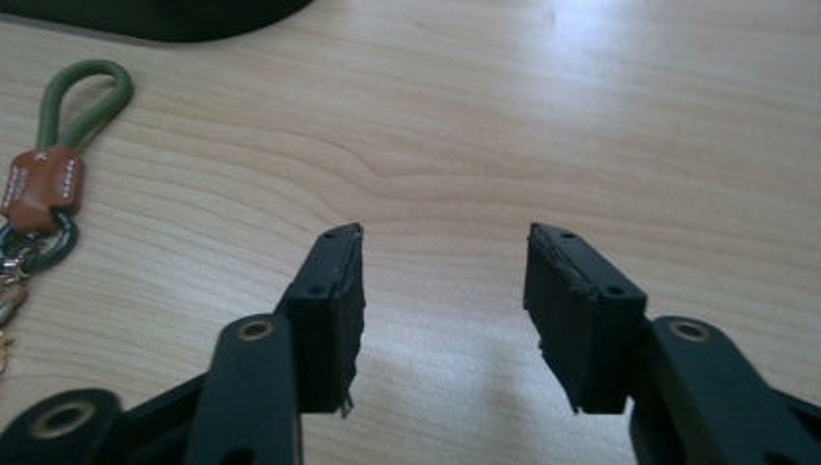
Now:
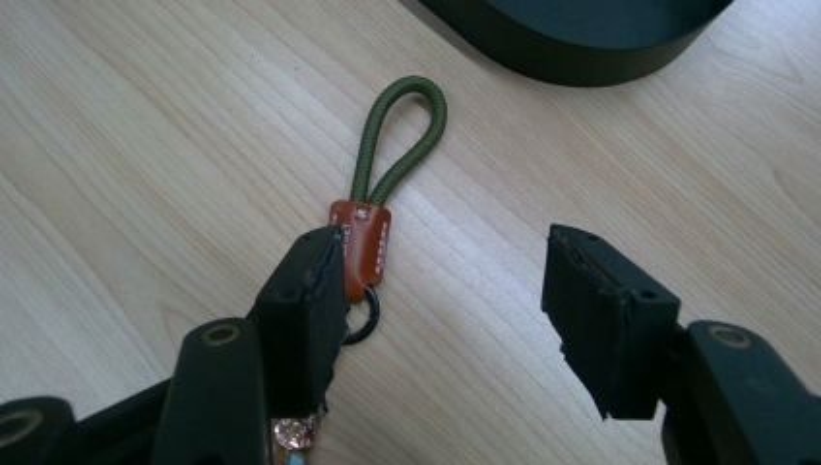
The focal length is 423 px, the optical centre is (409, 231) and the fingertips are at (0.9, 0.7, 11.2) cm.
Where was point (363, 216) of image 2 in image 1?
[42, 157]
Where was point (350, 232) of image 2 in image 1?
[28, 172]
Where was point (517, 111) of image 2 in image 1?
[198, 62]
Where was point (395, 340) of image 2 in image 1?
[100, 248]
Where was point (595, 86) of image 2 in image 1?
[262, 27]
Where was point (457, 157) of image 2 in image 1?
[148, 105]
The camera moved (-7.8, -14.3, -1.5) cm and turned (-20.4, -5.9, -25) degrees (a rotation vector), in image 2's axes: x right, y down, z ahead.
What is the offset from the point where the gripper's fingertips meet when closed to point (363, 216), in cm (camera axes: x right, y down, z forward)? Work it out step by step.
Same point in image 1: (42, 157)
Lens distortion: small
Corrected for the turn = (42, 157) rotated by (20.4, 5.9, 25) degrees = (152, -167)
Shift in y = -167 − 216 = -383 px
Pixels from centre = -167 − 231 = -398 px
Depth = (focal length × move down − pixels from centre × move ahead) ÷ shift = (423 × (-14.3) − (-398) × (-1.5)) ÷ (-383) = (-6048.9 − 597) ÷ (-383) = -6645.9 ÷ (-383) = 17.4 cm
Right of the camera = (x − centre x) × depth ÷ focal length = (363 − 409) × 17.4 ÷ 423 = -1.9 cm
Down from the camera = (y − centre y) × depth ÷ focal length = (216 − 231) × 17.4 ÷ 423 = -0.6 cm
Offset = (right, down, depth) − fingertips = (-1.9, -0.6, 17.4) − (0.9, 0.7, 11.2) = (-2.8, -1.3, 6.2) cm
Would the fingertips close on that exact spot? no
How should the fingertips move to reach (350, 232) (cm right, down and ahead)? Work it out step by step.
Same point in image 1: (28, 172)
Lens distortion: small
Corrected for the turn = (28, 172) rotated by (20.4, 5.9, 25) degrees = (135, -154)
Shift in y = -154 − 232 = -386 px
Pixels from centre = -154 − 231 = -385 px
Depth = (focal length × move down − pixels from centre × move ahead) ÷ shift = (423 × (-14.3) − (-385) × (-1.5)) ÷ (-386) = (-6048.9 − 577.5) ÷ (-386) = -6626.4 ÷ (-386) = 17.2 cm
Right of the camera = (x − centre x) × depth ÷ focal length = (350 − 409) × 17.2 ÷ 423 = -2.4 cm
Down from the camera = (y − centre y) × depth ÷ focal length = (232 − 231) × 17.2 ÷ 423 = 0.0 cm
Offset = (right, down, depth) − fingertips = (-2.4, 0.0, 17.2) − (0.9, 0.7, 11.2) = (-3.3, -0.7, 6.0) cm
Would the fingertips close on that exact spot? no
